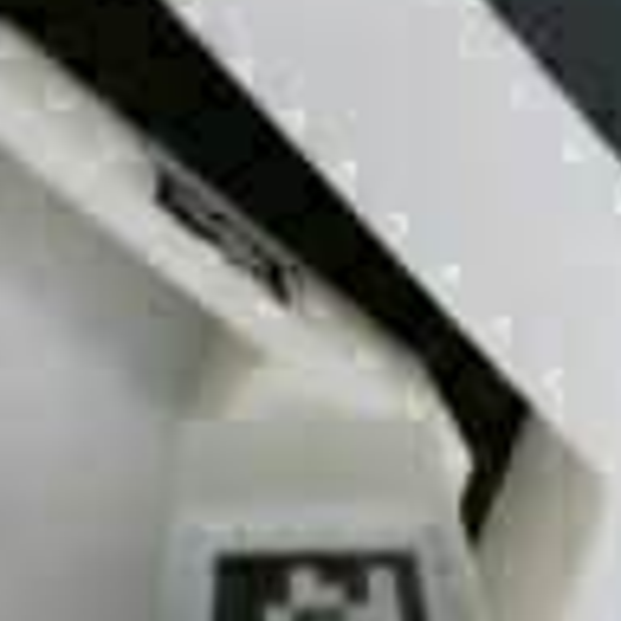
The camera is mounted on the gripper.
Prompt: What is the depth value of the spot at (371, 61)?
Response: 12.6 cm

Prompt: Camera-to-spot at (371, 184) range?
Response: 12.8 cm

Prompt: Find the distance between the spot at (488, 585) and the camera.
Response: 16.0 cm

